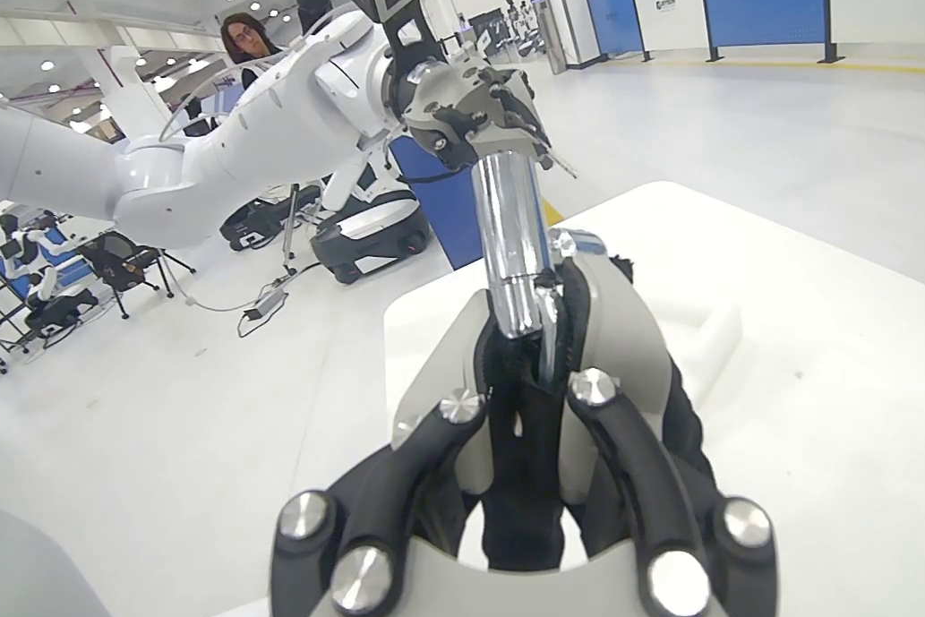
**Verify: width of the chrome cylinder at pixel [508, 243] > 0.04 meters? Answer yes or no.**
no

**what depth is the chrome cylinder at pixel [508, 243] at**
112 millimeters, roughly.

